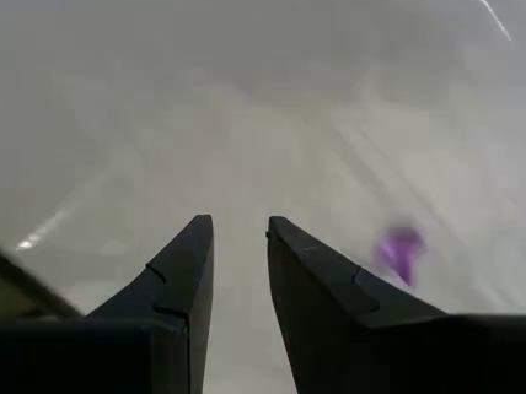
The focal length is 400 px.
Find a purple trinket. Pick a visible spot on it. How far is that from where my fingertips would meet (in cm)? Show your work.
Where the fingertips would meet: at (249, 242), depth ~ 10.9 cm
Purple trinket: at (397, 251), depth ~ 17.4 cm
Ahead = object depth - fingertip depth = 17.4 - 10.9 = 6.5 cm
Right of the fingertips ~ 7.1 cm
Down from the fingertips ~ 1.5 cm
Straight-line distance = sqrt(ahead**2 + right**2 + down**2) = sqrt(6.5**2 + 7.1**2 + 1.5**2) = 9.7 cm
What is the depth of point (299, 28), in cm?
13.9
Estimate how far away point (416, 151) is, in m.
0.152
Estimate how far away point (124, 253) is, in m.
0.208
